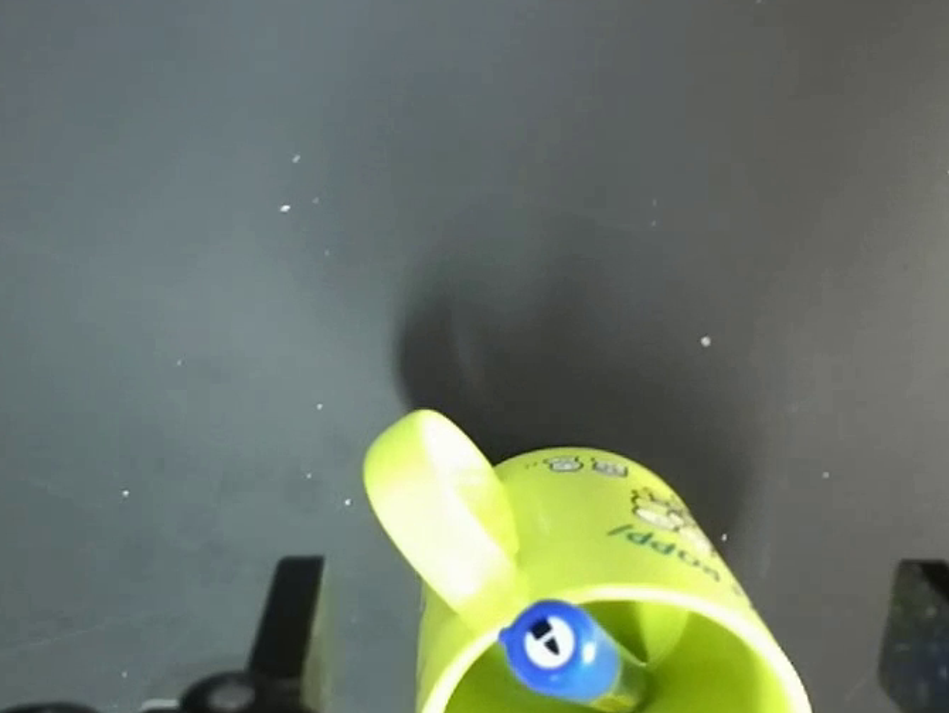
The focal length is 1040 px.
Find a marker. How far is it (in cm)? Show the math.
Location: (574, 665)
Edges: (545, 695), (604, 630)
Span in the image = sqrt((604 - 545)^2 + (695 - 630)^2) = 88 px
True span: about 1.7 cm
Depth = focal length * true span / span in the image = 1040 * 1.7 / 88 = 20.1 cm
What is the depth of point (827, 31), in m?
0.261
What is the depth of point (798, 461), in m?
0.302
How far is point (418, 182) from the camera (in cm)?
27.4
